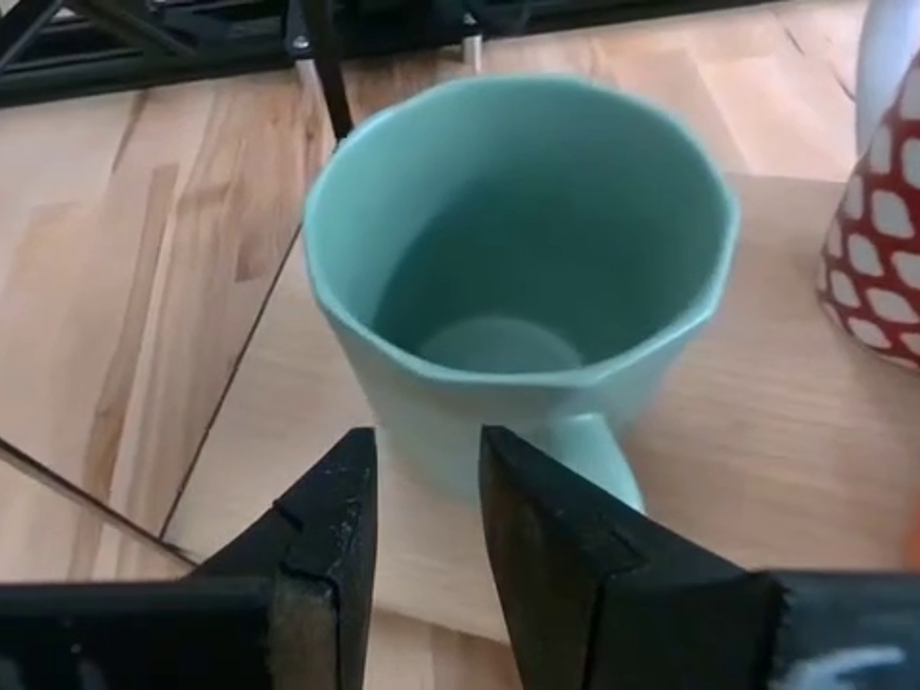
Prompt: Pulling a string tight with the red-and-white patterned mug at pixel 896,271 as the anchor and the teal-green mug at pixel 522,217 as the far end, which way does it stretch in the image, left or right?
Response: Left.

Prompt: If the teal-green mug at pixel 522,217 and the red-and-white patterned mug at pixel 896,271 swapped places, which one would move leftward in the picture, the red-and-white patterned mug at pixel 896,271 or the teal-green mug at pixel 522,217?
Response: The red-and-white patterned mug.

